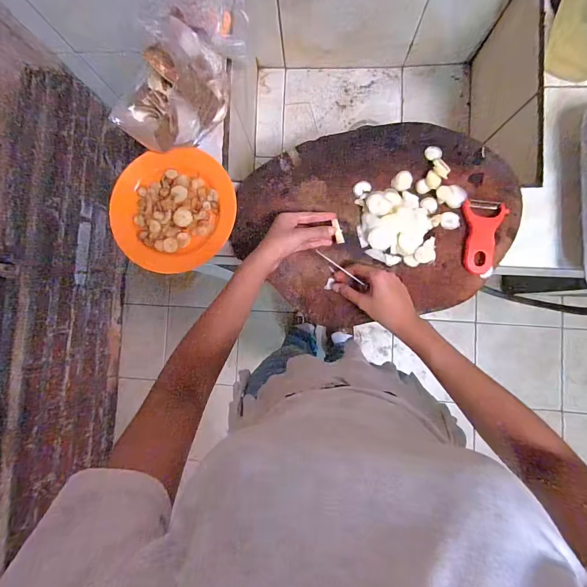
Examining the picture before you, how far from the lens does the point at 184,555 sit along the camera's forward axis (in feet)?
0.617

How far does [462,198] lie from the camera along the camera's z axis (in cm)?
54.1

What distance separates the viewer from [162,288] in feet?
4.434

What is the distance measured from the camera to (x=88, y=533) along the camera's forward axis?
21.2 centimetres

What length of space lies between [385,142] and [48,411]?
1.118 meters

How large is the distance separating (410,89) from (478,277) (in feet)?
1.873

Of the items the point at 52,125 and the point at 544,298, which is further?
the point at 544,298

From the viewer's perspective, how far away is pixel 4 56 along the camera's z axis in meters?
0.856

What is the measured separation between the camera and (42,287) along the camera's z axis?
3.076 feet

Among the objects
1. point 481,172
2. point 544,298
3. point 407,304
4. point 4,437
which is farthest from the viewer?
point 544,298

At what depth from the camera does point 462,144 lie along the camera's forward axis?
0.544 m

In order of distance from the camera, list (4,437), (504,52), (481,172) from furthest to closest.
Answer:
(4,437)
(504,52)
(481,172)

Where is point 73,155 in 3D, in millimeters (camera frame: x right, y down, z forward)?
(-683, -430, 1036)

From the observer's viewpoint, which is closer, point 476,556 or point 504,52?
point 476,556

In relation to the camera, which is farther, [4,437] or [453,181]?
[4,437]

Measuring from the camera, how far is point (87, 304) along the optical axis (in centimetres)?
113.3

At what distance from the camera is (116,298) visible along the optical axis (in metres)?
1.280

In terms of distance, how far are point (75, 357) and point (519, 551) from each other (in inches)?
47.98

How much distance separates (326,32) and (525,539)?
0.904 metres

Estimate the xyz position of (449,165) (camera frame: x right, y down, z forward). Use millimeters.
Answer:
(248, -206, 555)

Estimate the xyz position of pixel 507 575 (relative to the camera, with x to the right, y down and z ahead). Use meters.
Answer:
(0.100, 0.131, 0.173)

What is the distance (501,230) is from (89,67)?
1.198 m

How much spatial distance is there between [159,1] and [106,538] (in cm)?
77.9
